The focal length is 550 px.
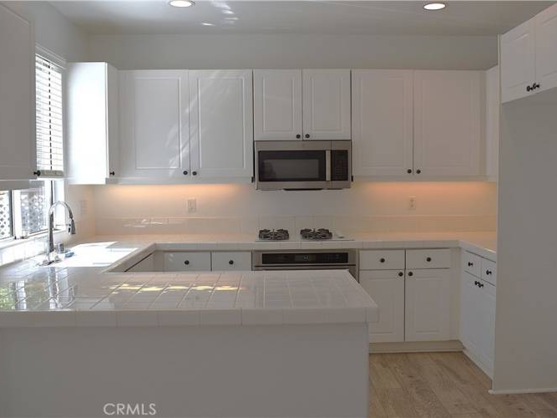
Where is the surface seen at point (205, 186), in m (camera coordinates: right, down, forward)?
(-0.61, -0.19, 4.69)

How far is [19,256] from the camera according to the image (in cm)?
336

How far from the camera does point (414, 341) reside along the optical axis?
165 inches

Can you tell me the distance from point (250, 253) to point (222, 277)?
1514mm

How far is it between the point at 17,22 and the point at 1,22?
0.14 meters

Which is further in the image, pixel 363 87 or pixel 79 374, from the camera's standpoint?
pixel 363 87

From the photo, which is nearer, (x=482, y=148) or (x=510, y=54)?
(x=510, y=54)

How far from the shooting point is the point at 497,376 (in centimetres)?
345

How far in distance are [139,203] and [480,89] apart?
292 cm

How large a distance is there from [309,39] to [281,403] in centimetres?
331

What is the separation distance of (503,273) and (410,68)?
6.53ft

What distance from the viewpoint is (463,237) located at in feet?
14.2

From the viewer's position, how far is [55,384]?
6.85 ft

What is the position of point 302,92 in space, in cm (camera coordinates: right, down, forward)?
(19, -90, 426)

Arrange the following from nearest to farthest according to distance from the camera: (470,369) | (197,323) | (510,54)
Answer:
(197,323), (510,54), (470,369)

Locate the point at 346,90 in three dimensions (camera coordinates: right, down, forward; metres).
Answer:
(0.53, -0.91, 4.27)

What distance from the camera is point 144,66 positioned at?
4.61 meters

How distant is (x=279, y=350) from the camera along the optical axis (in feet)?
6.80

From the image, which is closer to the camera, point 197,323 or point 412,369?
point 197,323

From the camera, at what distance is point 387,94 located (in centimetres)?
427

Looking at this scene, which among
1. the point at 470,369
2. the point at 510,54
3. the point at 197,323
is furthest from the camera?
the point at 470,369

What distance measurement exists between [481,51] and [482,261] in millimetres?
1951

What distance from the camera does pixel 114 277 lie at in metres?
2.61
